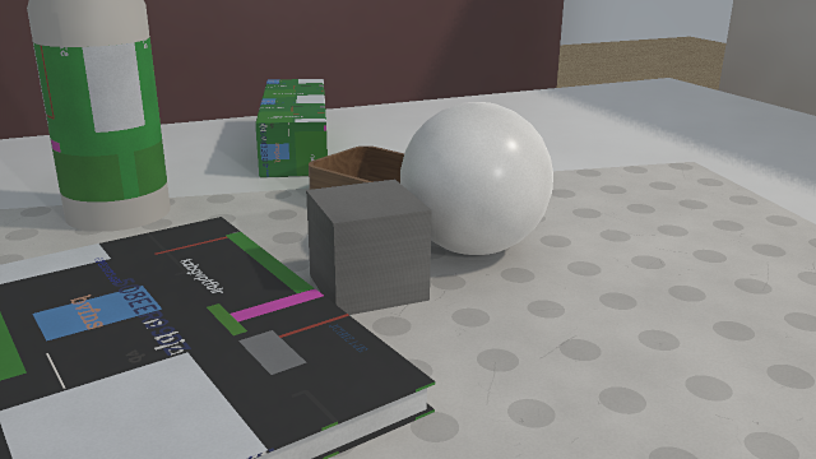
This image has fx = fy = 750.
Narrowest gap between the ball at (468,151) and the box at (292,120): 10.0 centimetres
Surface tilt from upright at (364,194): 90 deg
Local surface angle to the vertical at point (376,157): 0 deg
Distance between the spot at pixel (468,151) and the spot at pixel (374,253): 5.8 centimetres
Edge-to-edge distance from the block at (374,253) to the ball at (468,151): 0.5 centimetres
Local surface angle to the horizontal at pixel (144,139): 90 deg
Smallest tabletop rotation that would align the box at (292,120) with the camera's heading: 7 deg
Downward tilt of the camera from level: 22 deg
